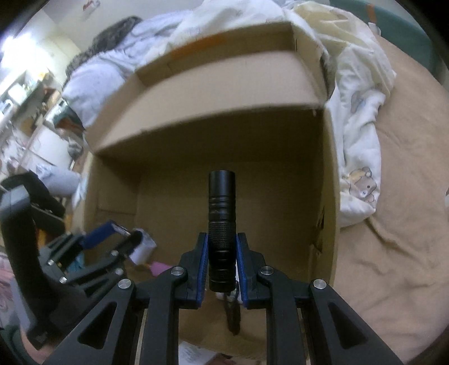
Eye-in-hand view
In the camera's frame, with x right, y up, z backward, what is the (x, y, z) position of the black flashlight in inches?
(0.0, -0.8, -4.4)
